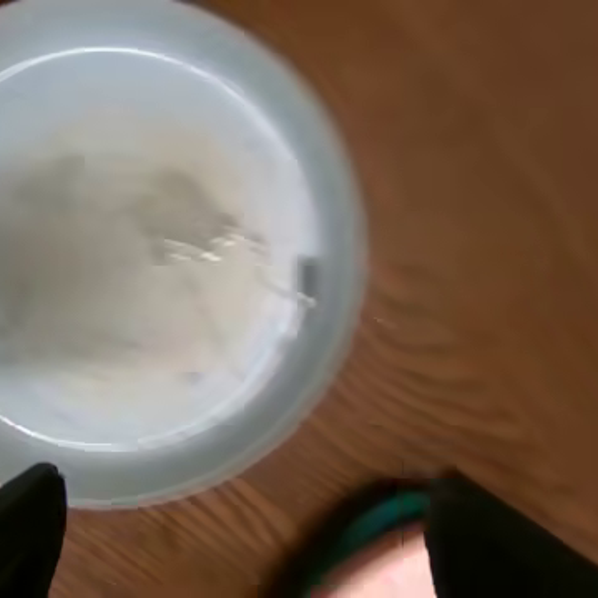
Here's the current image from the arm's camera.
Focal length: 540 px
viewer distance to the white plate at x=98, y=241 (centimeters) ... 20
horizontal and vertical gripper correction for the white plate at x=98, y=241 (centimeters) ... left by 6 and up by 0
